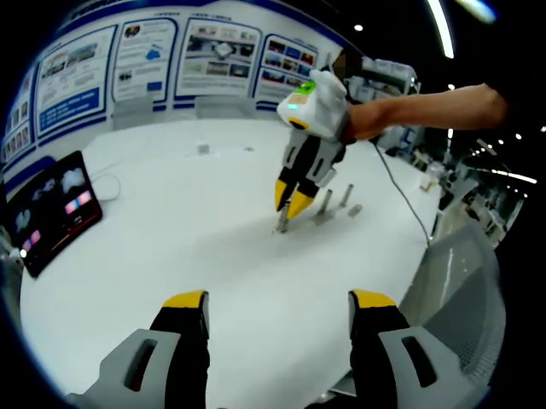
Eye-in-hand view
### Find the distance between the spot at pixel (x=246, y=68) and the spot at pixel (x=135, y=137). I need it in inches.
73.5 in

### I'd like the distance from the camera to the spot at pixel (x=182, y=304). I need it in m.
0.070 m

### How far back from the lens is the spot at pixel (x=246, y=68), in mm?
1734 mm

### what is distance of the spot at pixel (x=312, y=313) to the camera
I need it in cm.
19.0 cm

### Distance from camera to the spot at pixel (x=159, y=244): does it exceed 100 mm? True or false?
true

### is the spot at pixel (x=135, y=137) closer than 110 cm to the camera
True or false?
true

